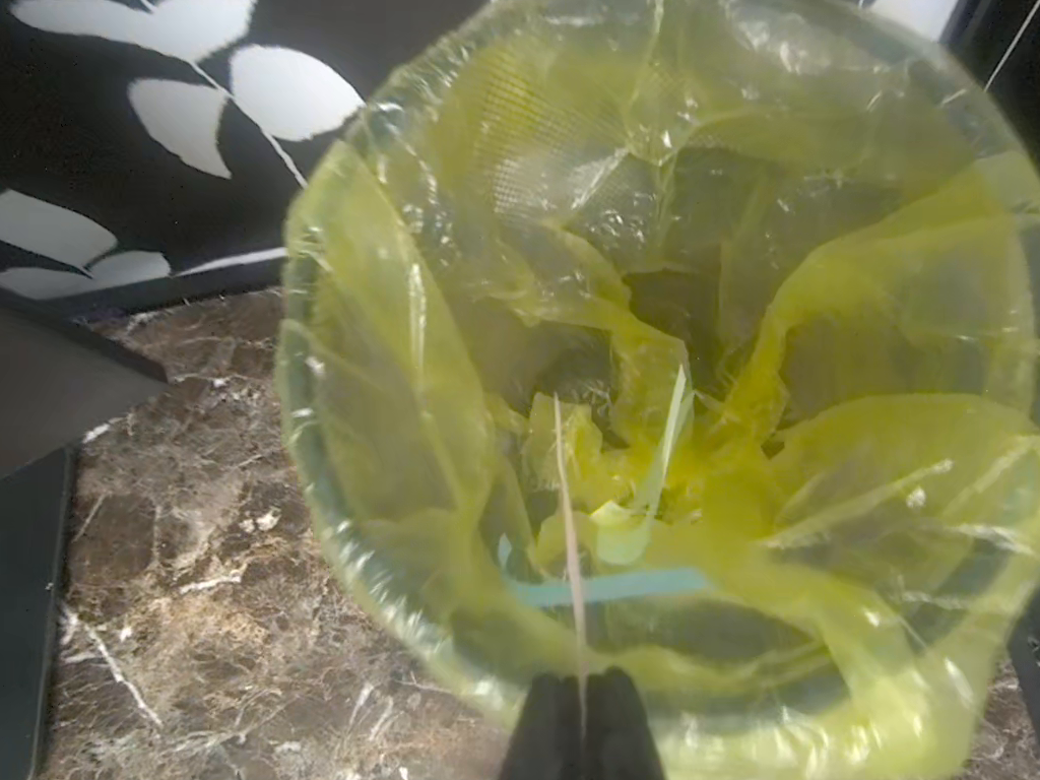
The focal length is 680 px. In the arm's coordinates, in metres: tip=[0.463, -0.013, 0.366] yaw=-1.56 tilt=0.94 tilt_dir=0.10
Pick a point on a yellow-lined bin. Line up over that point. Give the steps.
Yellow-lined bin: at (683, 276)
Going straight down, the gripper lands at: (646, 684)
Offset right in the image ≈ 0.031 m
Offset up in the image ≈ 0.183 m
Image right, in the arm's axes = (cos(yaw), sin(yaw)) = (cos(-1.56), sin(-1.56)) = (0.011, -1.000)
Image up, in the arm's axes = (-sin(yaw), cos(yaw)) = (1.000, 0.011)
Move = offset right × image right + offset up × image up = 0.031 × (0.011, -1.000) + 0.183 × (1.000, 0.011) = (0.183, -0.029) m
Goal = tip + move = (0.463, -0.013) + (0.183, -0.029) = (0.646, -0.042) m
Distance to move = √(0.183² + (-0.029)²) = 0.185 m
Lined up to begin with (within 0.02 m)? 0.185 ≥ 0.02, so no
